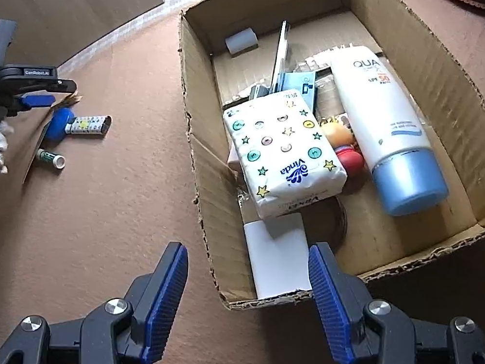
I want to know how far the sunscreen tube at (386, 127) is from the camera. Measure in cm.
17.1
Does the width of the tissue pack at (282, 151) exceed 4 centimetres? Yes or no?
Yes.
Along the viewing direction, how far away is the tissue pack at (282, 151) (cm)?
17.3
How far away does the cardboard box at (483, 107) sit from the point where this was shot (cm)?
12.9
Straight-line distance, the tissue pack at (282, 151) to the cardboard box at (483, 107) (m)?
0.125
